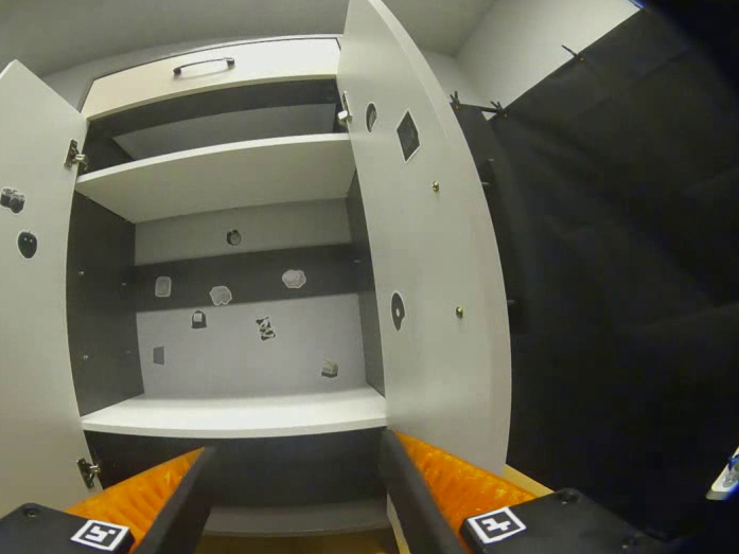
The camera is separated from the point at (239, 547) by 16.1 inches.
The camera is separated from the point at (160, 538) by 2.1 inches.
The camera is separated from the point at (449, 248) by 9.5 inches.
The camera is separated from the point at (94, 303) by 18.2 inches.
The camera is separated from the point at (209, 162) by 18.4 inches.
The camera is separated from the point at (217, 226) by 27.9 inches.
The distance separating the point at (236, 320) and the point at (94, 303) is roughly 12.2 inches.
The point at (236, 320) has a depth from the camera of 27.1 inches.
